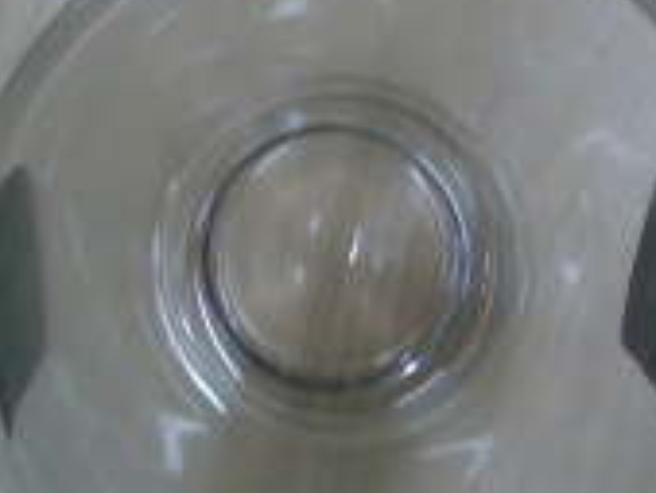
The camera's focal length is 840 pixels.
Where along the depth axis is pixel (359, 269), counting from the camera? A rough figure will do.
15 centimeters

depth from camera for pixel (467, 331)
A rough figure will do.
14 centimeters

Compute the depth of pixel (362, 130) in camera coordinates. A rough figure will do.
14 centimeters

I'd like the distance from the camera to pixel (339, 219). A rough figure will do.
15 centimeters

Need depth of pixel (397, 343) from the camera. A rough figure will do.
14 centimeters

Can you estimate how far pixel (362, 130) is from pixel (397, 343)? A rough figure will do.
4 centimeters

